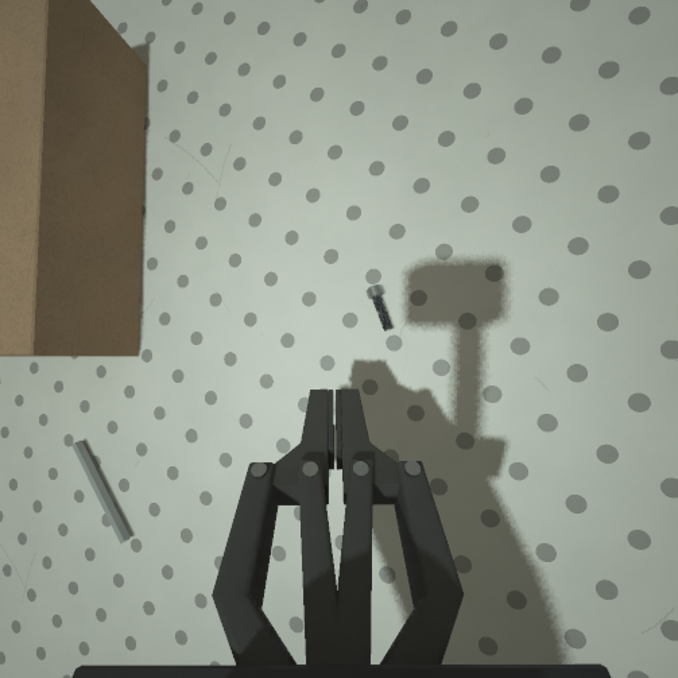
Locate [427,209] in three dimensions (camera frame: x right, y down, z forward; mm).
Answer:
(50, -73, 177)

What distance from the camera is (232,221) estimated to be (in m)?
0.20

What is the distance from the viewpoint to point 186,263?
206 mm

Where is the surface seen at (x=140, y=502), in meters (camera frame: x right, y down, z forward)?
(-0.137, 0.112, 0.201)

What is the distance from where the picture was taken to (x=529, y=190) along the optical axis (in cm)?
16.7

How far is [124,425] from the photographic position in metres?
0.21

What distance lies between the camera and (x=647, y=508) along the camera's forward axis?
0.15 m

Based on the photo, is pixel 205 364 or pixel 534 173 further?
pixel 205 364

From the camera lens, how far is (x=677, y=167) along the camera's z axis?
155 mm

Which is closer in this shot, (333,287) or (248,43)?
(333,287)

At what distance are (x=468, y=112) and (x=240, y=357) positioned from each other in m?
0.20

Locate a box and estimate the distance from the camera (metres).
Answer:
[45, 173], 0.155 metres

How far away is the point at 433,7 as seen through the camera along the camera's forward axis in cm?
18.4

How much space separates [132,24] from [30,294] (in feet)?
0.74

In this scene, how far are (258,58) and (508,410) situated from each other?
10.61 inches

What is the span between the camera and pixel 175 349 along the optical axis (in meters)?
0.20

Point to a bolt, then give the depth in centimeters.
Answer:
(379, 305), 17.1 centimeters

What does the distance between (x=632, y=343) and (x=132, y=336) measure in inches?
11.42

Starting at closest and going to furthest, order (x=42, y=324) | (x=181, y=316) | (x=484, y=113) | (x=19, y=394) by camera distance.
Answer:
1. (x=42, y=324)
2. (x=484, y=113)
3. (x=181, y=316)
4. (x=19, y=394)
